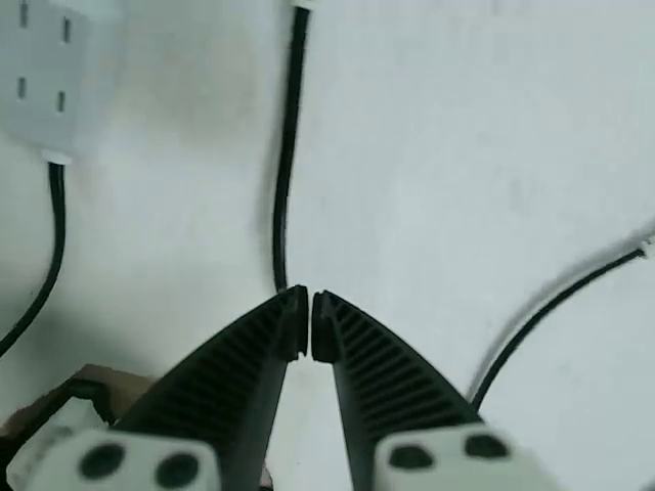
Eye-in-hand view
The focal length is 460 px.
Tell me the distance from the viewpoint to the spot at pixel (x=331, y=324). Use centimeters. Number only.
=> 12.2
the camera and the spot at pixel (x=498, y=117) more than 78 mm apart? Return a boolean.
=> True
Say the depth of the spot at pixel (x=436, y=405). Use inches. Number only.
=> 3.6
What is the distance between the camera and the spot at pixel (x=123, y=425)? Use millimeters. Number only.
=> 84
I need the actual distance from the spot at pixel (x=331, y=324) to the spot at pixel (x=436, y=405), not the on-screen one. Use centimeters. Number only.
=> 3.7
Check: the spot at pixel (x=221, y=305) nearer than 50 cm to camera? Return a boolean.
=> True
